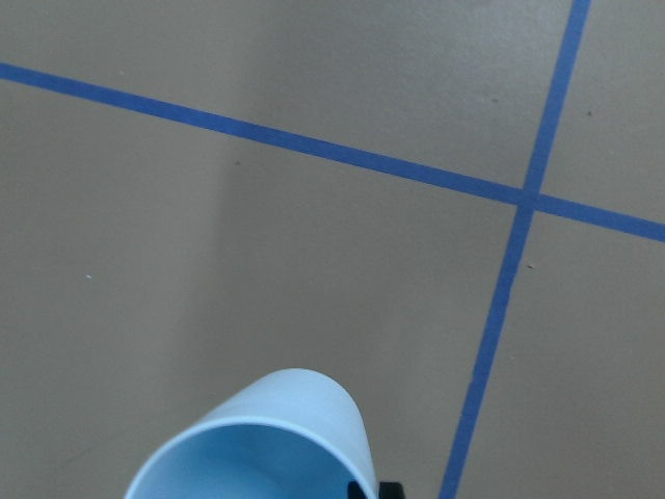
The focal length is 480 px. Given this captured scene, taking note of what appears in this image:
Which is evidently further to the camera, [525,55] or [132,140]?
[132,140]

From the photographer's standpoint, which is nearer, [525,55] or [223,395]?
[525,55]

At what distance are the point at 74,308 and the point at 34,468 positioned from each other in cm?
11.2

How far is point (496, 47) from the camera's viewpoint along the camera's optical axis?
28.4 cm

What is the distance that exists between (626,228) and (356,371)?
18.1 cm

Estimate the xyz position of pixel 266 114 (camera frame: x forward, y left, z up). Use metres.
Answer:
(0.296, 0.041, 0.082)

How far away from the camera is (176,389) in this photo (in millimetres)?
307

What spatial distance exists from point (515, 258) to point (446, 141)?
0.267ft

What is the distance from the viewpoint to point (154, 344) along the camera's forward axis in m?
0.307

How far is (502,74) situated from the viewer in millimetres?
284

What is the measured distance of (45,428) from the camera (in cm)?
31.5

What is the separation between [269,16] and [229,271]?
160mm

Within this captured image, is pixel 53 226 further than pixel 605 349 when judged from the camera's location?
Yes

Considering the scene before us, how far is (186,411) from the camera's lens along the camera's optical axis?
1.005 feet

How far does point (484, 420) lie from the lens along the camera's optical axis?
11.46 inches

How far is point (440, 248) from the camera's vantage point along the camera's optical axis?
29.0cm

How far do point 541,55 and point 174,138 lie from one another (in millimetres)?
228

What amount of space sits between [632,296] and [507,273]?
0.073 meters

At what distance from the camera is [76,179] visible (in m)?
0.308

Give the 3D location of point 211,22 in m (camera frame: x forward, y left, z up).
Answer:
(0.297, 0.075, 0.140)

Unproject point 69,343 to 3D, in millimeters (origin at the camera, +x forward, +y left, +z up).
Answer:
(312, 172, -62)
